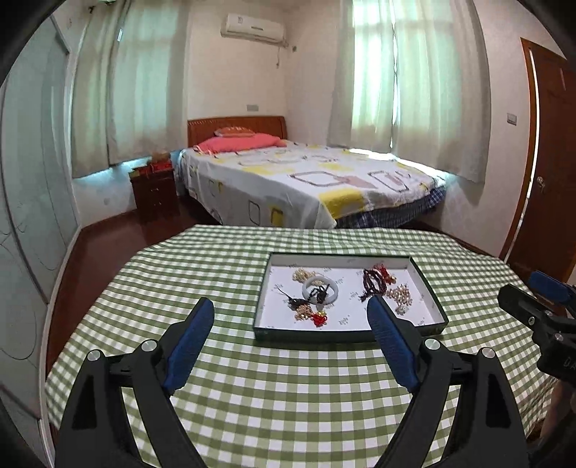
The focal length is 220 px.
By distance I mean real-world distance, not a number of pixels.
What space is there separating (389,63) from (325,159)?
1.200 meters

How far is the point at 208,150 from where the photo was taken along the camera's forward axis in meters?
1.916

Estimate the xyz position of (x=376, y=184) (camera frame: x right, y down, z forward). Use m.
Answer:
(0.425, -0.284, 1.023)

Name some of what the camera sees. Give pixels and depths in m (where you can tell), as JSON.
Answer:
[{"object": "white bangle", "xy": [307, 284]}, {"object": "shallow dark-green box lid", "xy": [427, 290], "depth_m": 0.381}, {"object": "bed", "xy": [306, 180], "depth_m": 0.902}, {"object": "red knot charm", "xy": [319, 319], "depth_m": 0.353}, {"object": "table", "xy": [288, 396], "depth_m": 0.239}, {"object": "dark nightstand", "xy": [155, 194], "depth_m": 1.818}]

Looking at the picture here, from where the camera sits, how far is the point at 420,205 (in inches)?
51.12

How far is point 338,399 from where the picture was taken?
9.14 inches

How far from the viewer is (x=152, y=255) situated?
513mm

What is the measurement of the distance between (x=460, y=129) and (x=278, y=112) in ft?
7.659

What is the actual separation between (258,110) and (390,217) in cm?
237.8

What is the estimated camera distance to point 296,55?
2.177 m

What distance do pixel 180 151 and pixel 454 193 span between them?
2.703 m

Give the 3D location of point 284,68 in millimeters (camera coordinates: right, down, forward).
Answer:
(-94, -2425, 2399)

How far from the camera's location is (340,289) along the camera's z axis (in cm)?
42.9

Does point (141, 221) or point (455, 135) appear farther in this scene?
point (141, 221)

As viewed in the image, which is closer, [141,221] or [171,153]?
[141,221]

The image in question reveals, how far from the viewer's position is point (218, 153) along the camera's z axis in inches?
74.55

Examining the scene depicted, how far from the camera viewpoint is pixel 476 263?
19.61 inches

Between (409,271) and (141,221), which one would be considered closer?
(409,271)
